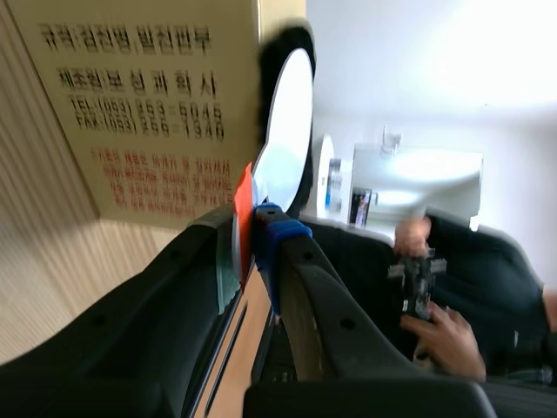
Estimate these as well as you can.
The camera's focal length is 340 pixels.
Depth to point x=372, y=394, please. Approx. 4.3cm.
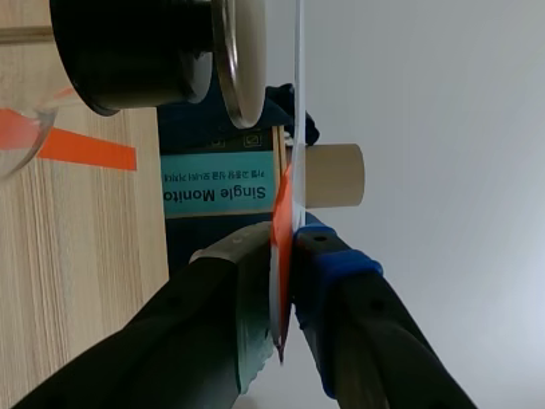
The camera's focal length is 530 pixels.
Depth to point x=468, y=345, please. Approx. 177.1cm.
